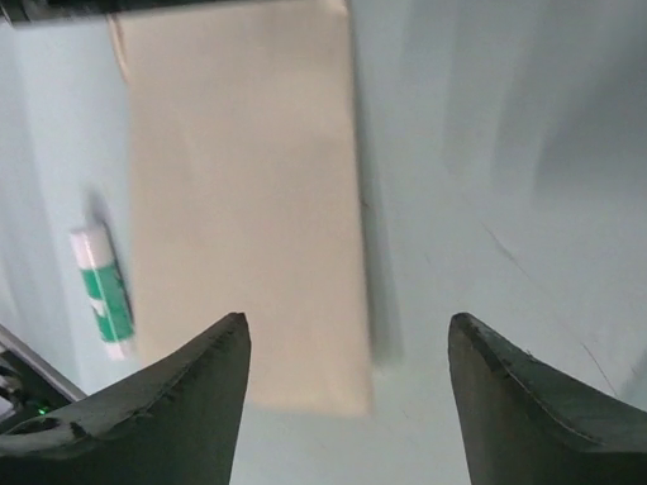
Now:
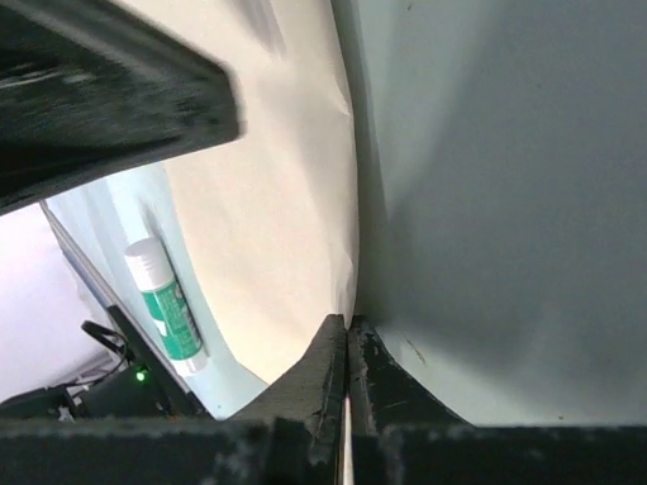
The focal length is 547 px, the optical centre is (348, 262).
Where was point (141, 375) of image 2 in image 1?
[42, 410]
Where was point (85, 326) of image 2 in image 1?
out of view
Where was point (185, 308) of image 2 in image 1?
[122, 290]
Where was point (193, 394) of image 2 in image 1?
hidden
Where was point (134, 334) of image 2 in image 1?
[33, 374]
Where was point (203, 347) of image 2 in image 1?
[135, 331]
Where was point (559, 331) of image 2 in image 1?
[458, 127]
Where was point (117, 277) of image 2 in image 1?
[22, 308]
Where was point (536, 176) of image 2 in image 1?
[439, 26]
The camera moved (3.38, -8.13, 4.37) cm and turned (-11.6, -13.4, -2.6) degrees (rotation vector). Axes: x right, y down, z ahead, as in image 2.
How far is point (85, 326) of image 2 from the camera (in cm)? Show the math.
In image 1: out of view, so can't triangulate
Estimated depth ≈ 50.6 cm
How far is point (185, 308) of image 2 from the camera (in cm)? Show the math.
In image 1: (122, 290)
Lens distortion: small
Corrected for the turn = (122, 290) rotated by (11.6, 13.4, 2.6) degrees = (261, 173)
Disparity in y = 173 − 308 = -135 px
Pixels from centre = 173 − 262 = -89 px
Depth = (focal length × move down − pixels from centre × move ahead) ÷ disparity = (547 × (-8.13) − (-89) × 4.37) ÷ (-135) = (-4447.11 − (-388.93)) ÷ (-135) = -4058.18 ÷ (-135) = 30.1 cm
